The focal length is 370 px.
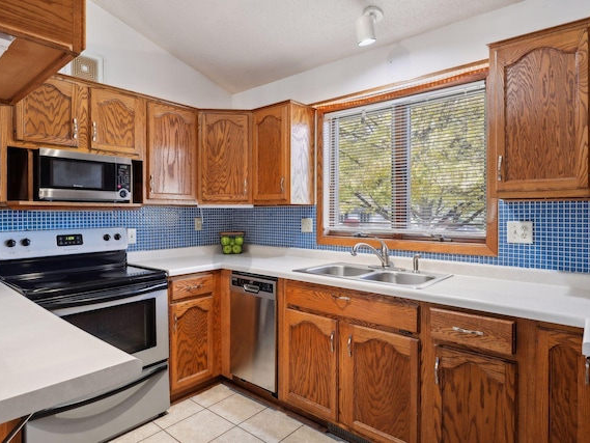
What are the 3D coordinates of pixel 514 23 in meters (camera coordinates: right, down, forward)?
(1.15, -1.04, 1.95)

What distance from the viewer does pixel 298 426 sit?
2217 mm

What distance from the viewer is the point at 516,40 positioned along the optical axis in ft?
5.58

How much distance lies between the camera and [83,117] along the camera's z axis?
2245 mm

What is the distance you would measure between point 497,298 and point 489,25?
147cm

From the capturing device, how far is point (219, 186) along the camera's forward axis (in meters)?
2.88

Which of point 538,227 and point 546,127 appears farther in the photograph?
point 538,227

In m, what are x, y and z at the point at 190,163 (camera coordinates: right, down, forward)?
(-0.80, -0.44, 2.83)

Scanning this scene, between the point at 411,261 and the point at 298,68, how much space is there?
1.69 metres

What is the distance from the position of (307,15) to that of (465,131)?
119 centimetres

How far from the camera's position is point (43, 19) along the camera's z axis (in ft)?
2.74

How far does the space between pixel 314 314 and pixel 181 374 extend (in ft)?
3.36

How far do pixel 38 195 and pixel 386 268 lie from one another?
204 centimetres

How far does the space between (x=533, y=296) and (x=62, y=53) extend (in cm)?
192

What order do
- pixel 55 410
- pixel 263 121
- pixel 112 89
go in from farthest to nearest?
1. pixel 263 121
2. pixel 112 89
3. pixel 55 410

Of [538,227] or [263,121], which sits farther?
[263,121]

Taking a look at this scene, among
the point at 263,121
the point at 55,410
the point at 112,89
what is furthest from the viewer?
the point at 263,121

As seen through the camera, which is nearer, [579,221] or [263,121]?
[579,221]

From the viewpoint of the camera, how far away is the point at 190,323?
2.51 m

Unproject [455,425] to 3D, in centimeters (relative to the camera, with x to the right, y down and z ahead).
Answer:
(70, 90, 163)

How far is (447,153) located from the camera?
230 centimetres

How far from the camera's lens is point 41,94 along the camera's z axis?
2.07 meters

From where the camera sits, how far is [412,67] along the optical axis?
233 cm
